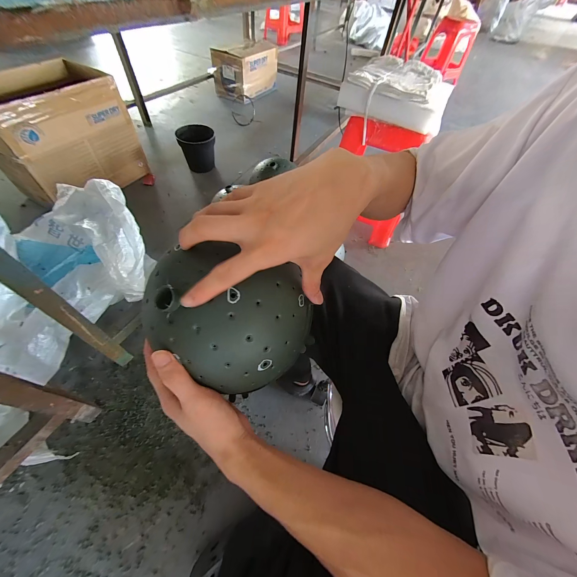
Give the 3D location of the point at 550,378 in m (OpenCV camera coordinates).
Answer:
(0.241, 0.083, 0.225)

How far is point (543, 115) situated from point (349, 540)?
15.81 inches

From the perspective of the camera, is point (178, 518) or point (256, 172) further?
point (256, 172)

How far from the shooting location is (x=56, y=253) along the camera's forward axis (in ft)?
2.292

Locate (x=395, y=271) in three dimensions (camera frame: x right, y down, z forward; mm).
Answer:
(470, -74, 1073)

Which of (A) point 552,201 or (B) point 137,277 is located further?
(B) point 137,277

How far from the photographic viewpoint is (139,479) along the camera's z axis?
0.580m

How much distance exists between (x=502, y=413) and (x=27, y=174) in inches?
59.31

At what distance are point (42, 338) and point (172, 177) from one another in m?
1.054

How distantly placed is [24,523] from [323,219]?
87.9 centimetres

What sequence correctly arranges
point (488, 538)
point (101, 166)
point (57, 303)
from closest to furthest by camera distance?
point (488, 538) < point (57, 303) < point (101, 166)

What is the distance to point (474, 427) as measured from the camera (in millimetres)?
291

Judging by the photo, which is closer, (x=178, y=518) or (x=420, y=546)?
(x=420, y=546)

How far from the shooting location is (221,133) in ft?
5.684

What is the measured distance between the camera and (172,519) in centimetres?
54.7

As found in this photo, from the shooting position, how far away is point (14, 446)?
494 mm

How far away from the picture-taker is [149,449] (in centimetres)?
61.3

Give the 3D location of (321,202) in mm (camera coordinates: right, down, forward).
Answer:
(26, -67, 190)

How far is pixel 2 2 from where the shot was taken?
10.24 inches

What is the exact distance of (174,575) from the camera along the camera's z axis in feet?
1.643

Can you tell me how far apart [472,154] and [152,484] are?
0.866 meters

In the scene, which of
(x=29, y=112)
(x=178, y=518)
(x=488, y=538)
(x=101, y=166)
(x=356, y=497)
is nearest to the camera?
(x=356, y=497)

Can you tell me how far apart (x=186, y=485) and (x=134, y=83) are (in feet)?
6.974
